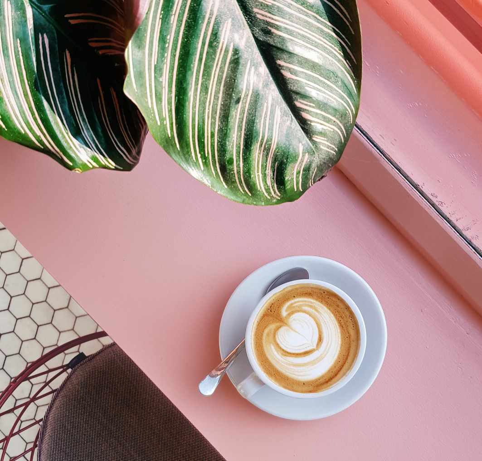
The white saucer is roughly 0.15 meters across.
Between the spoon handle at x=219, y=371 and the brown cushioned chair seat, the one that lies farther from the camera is the brown cushioned chair seat.
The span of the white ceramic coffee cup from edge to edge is 0.10 meters.
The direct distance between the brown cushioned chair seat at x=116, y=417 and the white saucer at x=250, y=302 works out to 0.25 meters.
